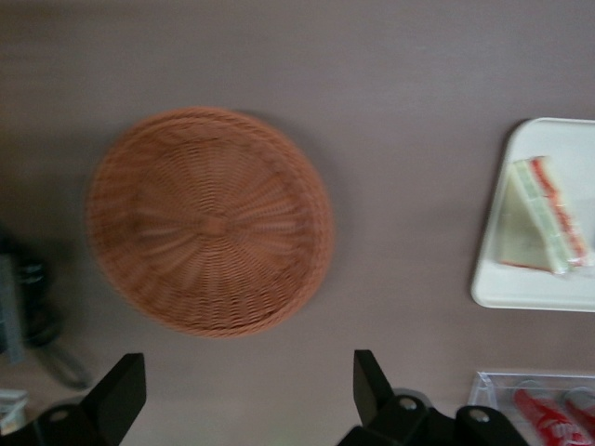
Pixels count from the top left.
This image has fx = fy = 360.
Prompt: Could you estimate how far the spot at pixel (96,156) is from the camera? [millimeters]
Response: It's roughly 450 millimeters from the lens.

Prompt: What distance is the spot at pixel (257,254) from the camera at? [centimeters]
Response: The depth is 48.0 centimeters.

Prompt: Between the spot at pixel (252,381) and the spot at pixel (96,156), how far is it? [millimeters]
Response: About 401 millimeters.

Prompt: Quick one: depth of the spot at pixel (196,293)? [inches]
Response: Around 19.7 inches.

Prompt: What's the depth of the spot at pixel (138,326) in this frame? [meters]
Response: The depth is 0.539 meters.

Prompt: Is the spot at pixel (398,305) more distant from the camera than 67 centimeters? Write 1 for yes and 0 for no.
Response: 0

